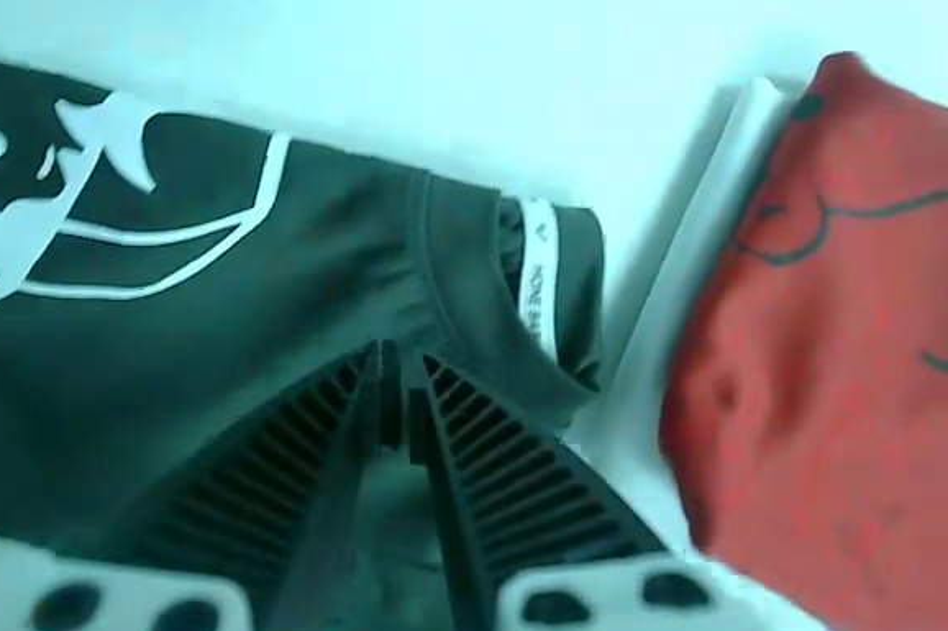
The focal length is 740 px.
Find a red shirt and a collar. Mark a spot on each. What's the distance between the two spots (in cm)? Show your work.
Red shirt: at (817, 361), depth ≈ 20.5 cm
Collar: at (546, 279), depth ≈ 21.6 cm
Gap across the image ≈ 7.6 cm
Depth gap = 21.6 - 20.5 = 1.1 cm
Distance = √(gap across the image² + depth gap²) = √(7.6² + 1.1²) = 7.7 cm
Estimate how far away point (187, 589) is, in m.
0.074
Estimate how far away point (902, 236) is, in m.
0.204
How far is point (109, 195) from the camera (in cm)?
21.3
